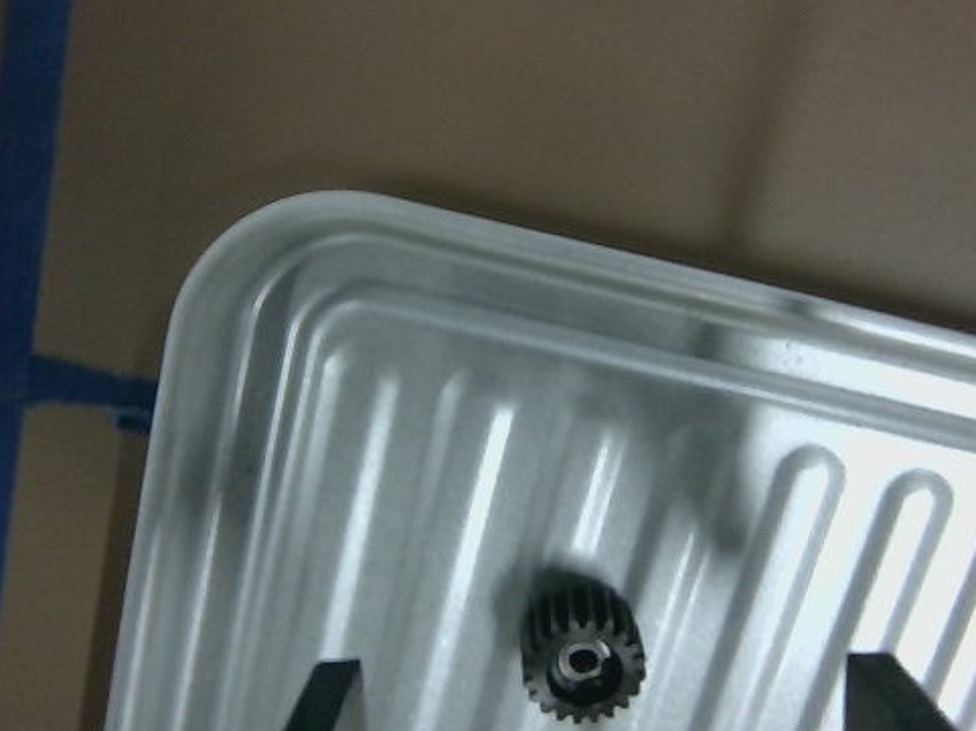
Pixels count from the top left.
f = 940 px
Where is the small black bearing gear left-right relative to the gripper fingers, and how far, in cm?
left 0.3 cm
